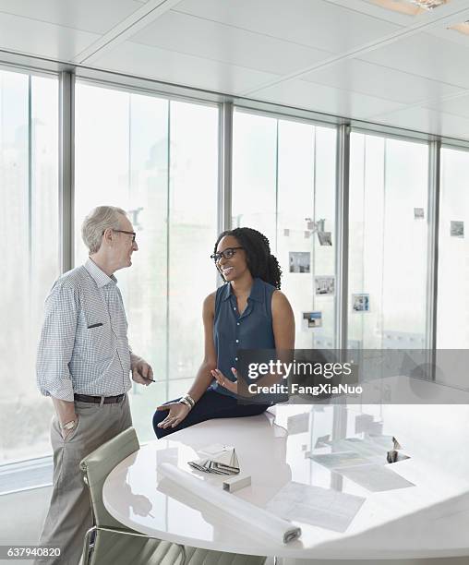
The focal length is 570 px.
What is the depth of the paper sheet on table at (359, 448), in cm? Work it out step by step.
Opposite edges: (330, 449), (393, 449)
Real size ≈ 24.1 cm
Apparent size = 393 − 330 = 63 px
Distance from the camera = focal length × real size / apparent size = 570 × 24.1 / 63 = 218.0 cm
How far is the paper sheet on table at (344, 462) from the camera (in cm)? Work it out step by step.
Opposite edges: (307, 455), (373, 462)
Real size ≈ 24.0 cm
Apparent size = √((373 − 307)² + (462 − 455)²) = 66 px
Distance from the camera = focal length × real size / apparent size = 570 × 24.0 / 66 = 207.3 cm
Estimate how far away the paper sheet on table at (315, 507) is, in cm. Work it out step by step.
Opposite edges: (273, 497), (355, 515)
Real size ≈ 24.7 cm
Apparent size = √((355 − 273)² + (515 − 497)²) = 84 px
Distance from the camera = focal length × real size / apparent size = 570 × 24.7 / 84 = 167.6 cm
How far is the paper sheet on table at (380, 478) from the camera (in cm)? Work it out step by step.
Opposite edges: (336, 471), (413, 486)
Real size ≈ 25.9 cm
Apparent size = √((413 − 336)² + (486 − 471)²) = 78 px
Distance from the camera = focal length × real size / apparent size = 570 × 25.9 / 78 = 189.3 cm
